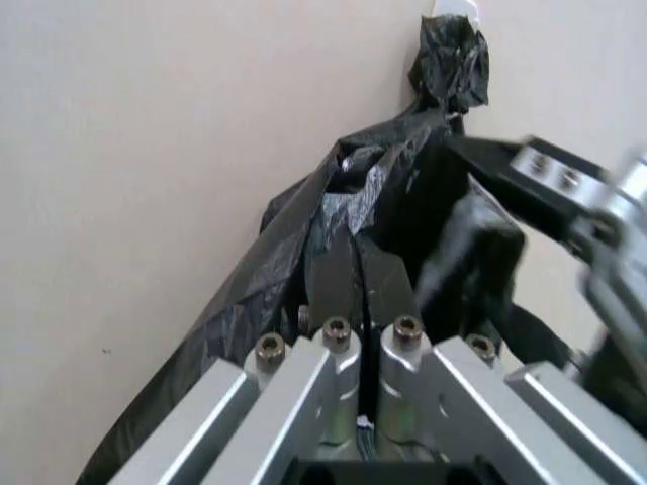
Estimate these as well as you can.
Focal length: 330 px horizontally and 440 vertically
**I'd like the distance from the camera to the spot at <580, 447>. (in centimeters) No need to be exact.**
Roughly 7 centimeters from the viewpoint.

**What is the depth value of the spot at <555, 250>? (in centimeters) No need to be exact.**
I'd estimate 43 centimeters.

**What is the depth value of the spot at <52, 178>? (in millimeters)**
The camera is 266 millimeters from the spot at <52, 178>.

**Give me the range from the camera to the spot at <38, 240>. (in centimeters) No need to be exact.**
Roughly 27 centimeters.

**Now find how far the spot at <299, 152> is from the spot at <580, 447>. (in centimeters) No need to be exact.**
~28 centimeters

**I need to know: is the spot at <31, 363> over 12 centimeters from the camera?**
Yes.

